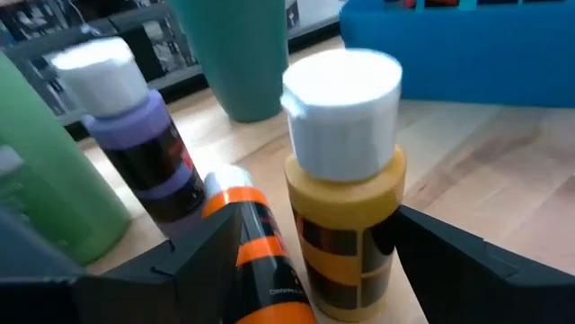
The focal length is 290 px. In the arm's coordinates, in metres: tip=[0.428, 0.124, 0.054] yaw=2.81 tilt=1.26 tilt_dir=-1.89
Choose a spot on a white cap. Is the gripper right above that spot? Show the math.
White cap: at (344, 126)
Going straight down, the gripper lands at: (316, 215)
Gap right in the image ≈ 0.006 m
Gap up in the image ≈ -0.019 m (measured in the arm's xy plane; from this camera angle, the point appears above the landing spot)
Image right, in the arm's axes = (cos(yaw), sin(yaw)) = (cos(2.81), sin(2.81)) = (-0.946, 0.326)
Image up, in the arm's axes = (-sin(yaw), cos(yaw)) = (-0.326, -0.946)
Move = gap right × image right + gap up × image up = 0.006 × (-0.946, 0.326) + (-0.019) × (-0.326, -0.946) = (0.001, 0.020) m
Goal = tip + move = (0.428, 0.124) + (0.001, 0.020) = (0.429, 0.144) m
Length of the move = √(0.001² + 0.020²) = 0.02002 m
Lined up (within 0.02 m)? 0.02002 ≥ 0.02, so no
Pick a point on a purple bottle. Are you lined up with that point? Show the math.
Purple bottle: at (144, 144)
Going straight down, the gripper lands at: (316, 215)
Gap right in the image ≈ -0.073 m
Gap up in the image ≈ 0.030 m
Image right, in the arm's axes = (cos(yaw), sin(yaw)) = (cos(2.81), sin(2.81)) = (-0.946, 0.326)
Image up, in the arm's axes = (-sin(yaw), cos(yaw)) = (-0.326, -0.946)
Move = gap right × image right + gap up × image up = -0.073 × (-0.946, 0.326) + 0.030 × (-0.326, -0.946) = (0.059, -0.052) m
Goal = tip + move = (0.428, 0.124) + (0.059, -0.052) = (0.487, 0.072) m
Length of the move = √(0.059² + (-0.052)²) = 0.079 m
Lined up (within 0.02 m)? 0.079 ≥ 0.02, so no
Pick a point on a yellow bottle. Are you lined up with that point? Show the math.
Yellow bottle: at (358, 270)
Going straight down, the gripper lands at: (316, 215)
Gap right in the image ≈ 0.013 m
Gap up in the image ≈ -0.021 m
Image right, in the arm's axes = (cos(yaw), sin(yaw)) = (cos(2.81), sin(2.81)) = (-0.946, 0.326)
Image up, in the arm's axes = (-sin(yaw), cos(yaw)) = (-0.326, -0.946)
Move = gap right × image right + gap up × image up = 0.013 × (-0.946, 0.326) + (-0.021) × (-0.326, -0.946) = (-0.005, 0.024) m
Goal = tip + move = (0.428, 0.124) + (-0.005, 0.024) = (0.423, 0.148) m
Length of the move = √((-0.005)² + 0.024²) = 0.025 m
Lined up (within 0.02 m)? 0.025 ≥ 0.02, so no
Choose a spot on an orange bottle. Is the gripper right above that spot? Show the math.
Orange bottle: at (259, 238)
Going straight down, the gripper lands at: (316, 215)
Gap right in the image ≈ -0.023 m
Gap up in the image ≈ -0.001 m
Image right, in the arm's axes = (cos(yaw), sin(yaw)) = (cos(2.81), sin(2.81)) = (-0.946, 0.326)
Image up, in the arm's axes = (-sin(yaw), cos(yaw)) = (-0.326, -0.946)
Move = gap right × image right + gap up × image up = -0.023 × (-0.946, 0.326) + (-0.001) × (-0.326, -0.946) = (0.022, -0.007) m
Goal = tip + move = (0.428, 0.124) + (0.022, -0.007) = (0.450, 0.117) m
Length of the move = √(0.022² + (-0.007)²) = 0.023 m
Lined up (within 0.02 m)? 0.023 ≥ 0.02, so no
